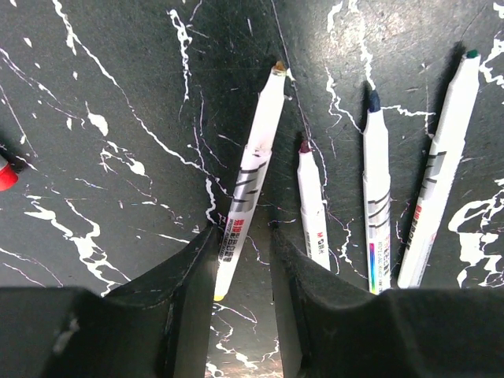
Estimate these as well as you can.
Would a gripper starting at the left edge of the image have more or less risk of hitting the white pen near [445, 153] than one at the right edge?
less

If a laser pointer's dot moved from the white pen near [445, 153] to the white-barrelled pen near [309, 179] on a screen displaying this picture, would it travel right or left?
left

